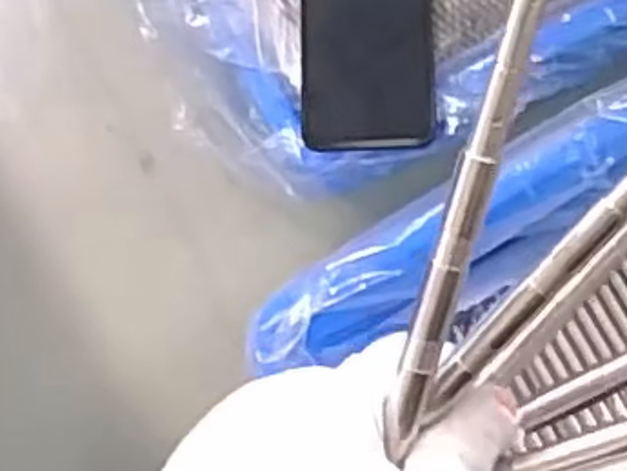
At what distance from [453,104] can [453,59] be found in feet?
0.109

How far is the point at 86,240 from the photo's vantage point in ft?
2.512

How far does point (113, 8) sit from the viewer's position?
0.756 meters

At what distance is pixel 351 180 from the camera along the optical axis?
0.634 meters

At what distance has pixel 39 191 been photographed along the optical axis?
781 millimetres

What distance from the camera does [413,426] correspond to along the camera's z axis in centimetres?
25.9

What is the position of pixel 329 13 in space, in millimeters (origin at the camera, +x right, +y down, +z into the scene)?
(10, -132, 613)

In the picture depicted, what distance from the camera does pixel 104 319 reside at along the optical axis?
0.758m

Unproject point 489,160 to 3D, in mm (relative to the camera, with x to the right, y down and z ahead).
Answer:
(40, -17, 231)

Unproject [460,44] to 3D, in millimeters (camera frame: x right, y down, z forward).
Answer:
(89, -116, 617)

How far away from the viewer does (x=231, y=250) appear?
0.732m

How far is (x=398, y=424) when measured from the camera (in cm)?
25.6

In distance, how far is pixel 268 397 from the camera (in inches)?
10.88

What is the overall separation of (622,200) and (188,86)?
518mm
